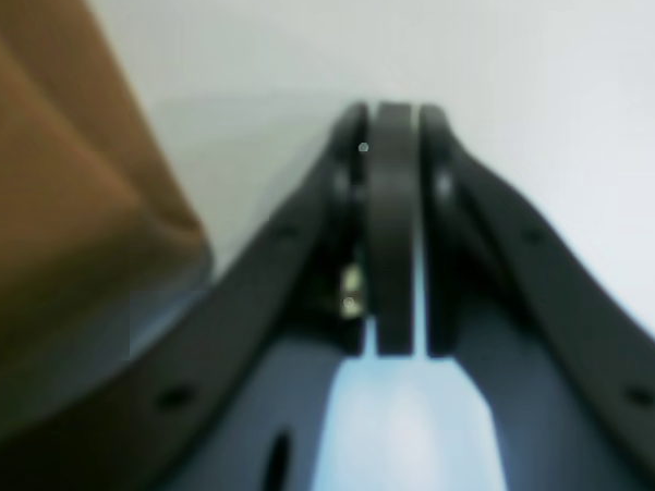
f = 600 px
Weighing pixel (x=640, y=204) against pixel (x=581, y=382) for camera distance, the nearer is pixel (x=581, y=382).
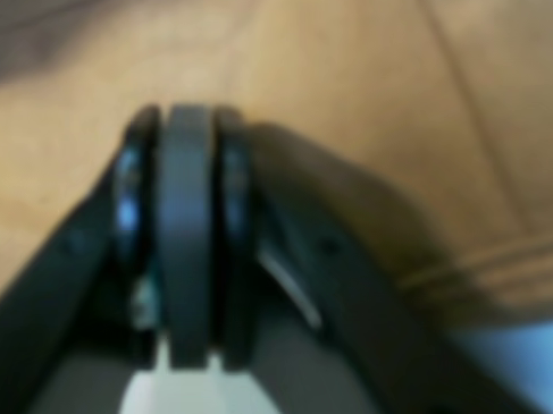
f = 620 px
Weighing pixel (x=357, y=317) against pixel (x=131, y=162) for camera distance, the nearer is pixel (x=357, y=317).
